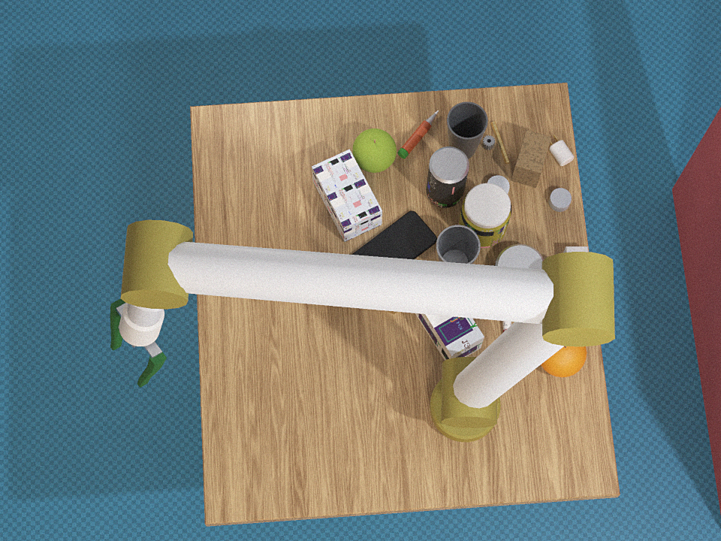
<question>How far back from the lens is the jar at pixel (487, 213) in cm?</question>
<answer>Its depth is about 227 cm.</answer>
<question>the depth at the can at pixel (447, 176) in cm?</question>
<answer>It's 227 cm away.</answer>
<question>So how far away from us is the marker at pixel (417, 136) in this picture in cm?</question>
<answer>Around 241 cm.</answer>
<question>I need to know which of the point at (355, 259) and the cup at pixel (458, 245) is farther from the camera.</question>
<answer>the cup at pixel (458, 245)</answer>
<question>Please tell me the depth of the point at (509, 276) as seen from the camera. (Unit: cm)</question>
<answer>Its depth is about 167 cm.</answer>
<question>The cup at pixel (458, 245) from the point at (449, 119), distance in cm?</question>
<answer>Around 21 cm.</answer>
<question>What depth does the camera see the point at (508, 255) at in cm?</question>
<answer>The point at (508, 255) sits about 232 cm away.</answer>
